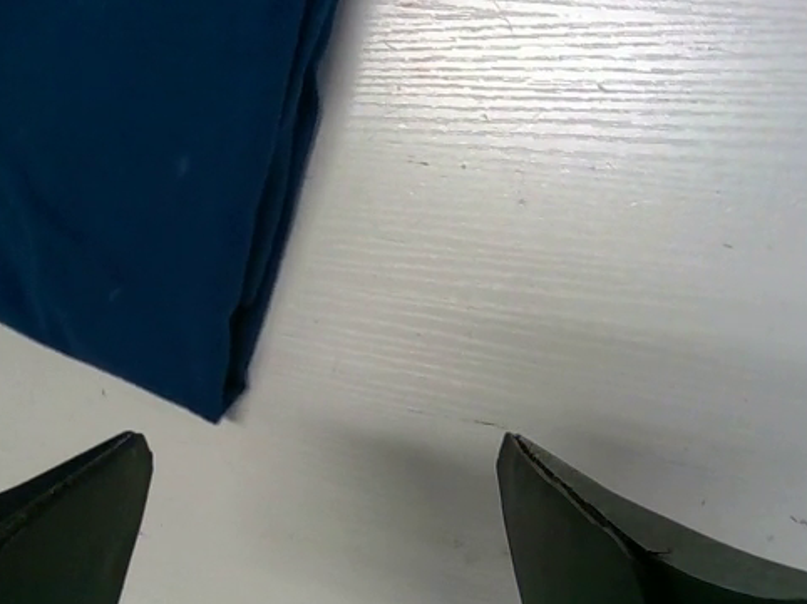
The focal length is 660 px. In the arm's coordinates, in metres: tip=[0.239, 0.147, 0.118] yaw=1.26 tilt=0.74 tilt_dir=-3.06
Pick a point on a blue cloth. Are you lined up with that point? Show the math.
Blue cloth: pixel (87, 166)
Where the gripper would land, going straight down: (425, 367)
Offset right in the picture ≈ -0.136 m
Offset up in the picture ≈ 0.075 m
Picture right, in the arm's axes = (cos(yaw), sin(yaw)) = (cos(1.26), sin(1.26)) = (0.306, 0.952)
Picture up, in the arm's axes = (-sin(yaw), cos(yaw)) = (-0.952, 0.306)
Move = offset right * picture right + offset up * picture up = -0.136 * (0.306, 0.952) + 0.075 * (-0.952, 0.306) = (-0.113, -0.107) m
Target = tip + move = (0.239, 0.147) + (-0.113, -0.107) = (0.126, 0.040) m
Length of the move = sqrt((-0.113)^2 + (-0.107)^2) = 0.156 m
Lined up (within 0.02 m)? 0.156 >= 0.02, so no
